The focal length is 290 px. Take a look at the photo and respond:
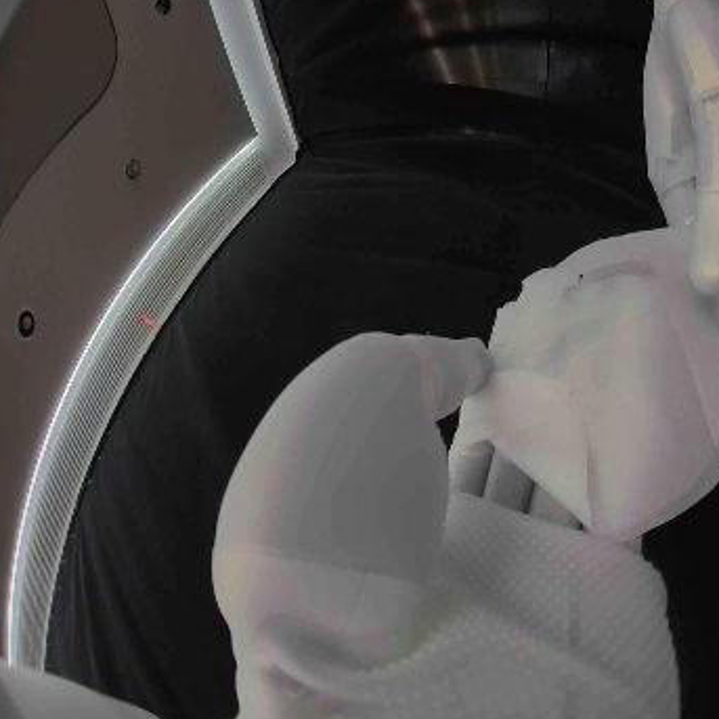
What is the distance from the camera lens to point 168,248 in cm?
109.6

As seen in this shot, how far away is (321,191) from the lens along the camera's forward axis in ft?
3.769

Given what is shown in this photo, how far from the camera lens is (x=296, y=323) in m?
0.832

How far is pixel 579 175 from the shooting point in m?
0.699

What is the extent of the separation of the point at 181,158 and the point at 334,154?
2.361 feet

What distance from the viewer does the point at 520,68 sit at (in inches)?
27.21

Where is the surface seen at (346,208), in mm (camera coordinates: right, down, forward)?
(-59, -453, 1022)

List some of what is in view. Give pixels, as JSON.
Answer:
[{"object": "sheet mask", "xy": [625, 390]}]

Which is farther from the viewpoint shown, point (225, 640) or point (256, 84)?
point (256, 84)

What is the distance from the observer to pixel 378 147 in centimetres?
116.3

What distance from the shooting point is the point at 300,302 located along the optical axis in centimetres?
86.7

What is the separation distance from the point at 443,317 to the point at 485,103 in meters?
0.795

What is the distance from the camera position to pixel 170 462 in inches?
30.63

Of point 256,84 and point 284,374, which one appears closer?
point 284,374

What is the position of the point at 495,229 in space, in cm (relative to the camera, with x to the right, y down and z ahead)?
(38.7, -30.9, 72.8)

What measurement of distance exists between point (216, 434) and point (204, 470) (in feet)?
0.285

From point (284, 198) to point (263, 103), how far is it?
0.438 metres

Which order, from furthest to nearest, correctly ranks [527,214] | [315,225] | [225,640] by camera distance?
[315,225] > [527,214] > [225,640]
